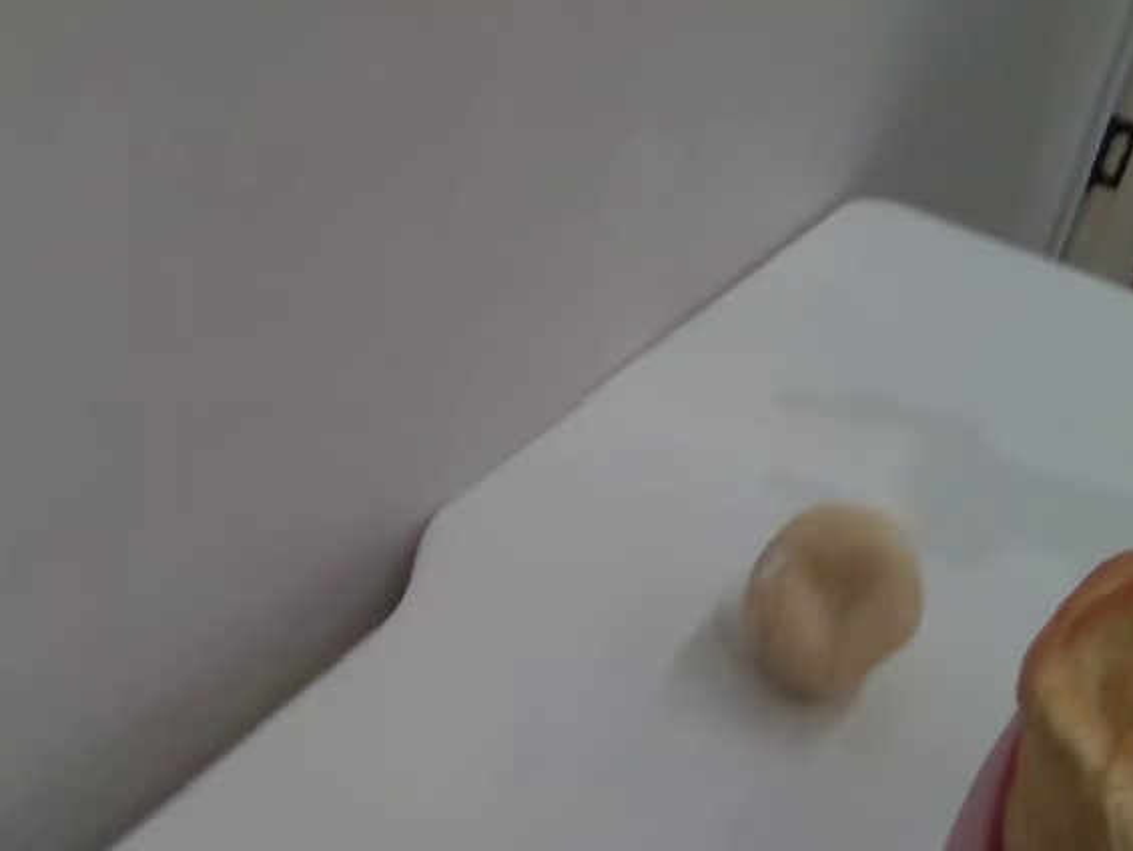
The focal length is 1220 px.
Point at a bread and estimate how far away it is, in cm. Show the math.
Pixel: (835, 585)
Opposite edges: (761, 663), (899, 532)
Apparent size = √((899 - 761)² + (663 - 532)²) = 190 px
True size ≈ 6.3 cm
Distance = focal length · true size / apparent size = 1220 · 6.3 / 190 = 40.5 cm
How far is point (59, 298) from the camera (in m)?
0.291
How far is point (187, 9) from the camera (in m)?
0.289
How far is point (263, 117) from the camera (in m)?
0.321
